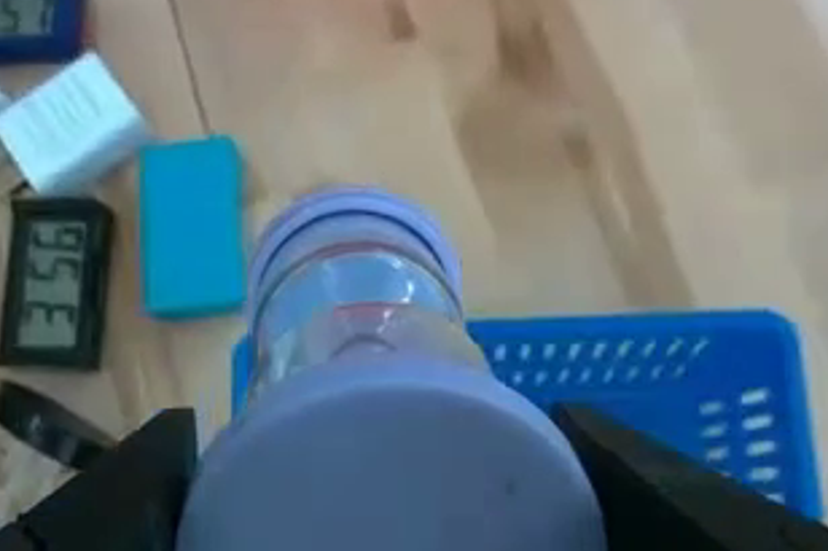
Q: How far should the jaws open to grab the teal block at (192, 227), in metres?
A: 0.039 m
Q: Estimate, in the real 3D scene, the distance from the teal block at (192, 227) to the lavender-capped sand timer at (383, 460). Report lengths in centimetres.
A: 23.4 cm
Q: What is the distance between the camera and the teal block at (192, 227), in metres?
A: 0.313 m
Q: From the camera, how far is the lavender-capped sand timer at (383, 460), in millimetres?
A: 87 mm
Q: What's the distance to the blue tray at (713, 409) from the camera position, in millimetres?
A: 266 mm
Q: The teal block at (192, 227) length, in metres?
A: 0.066 m
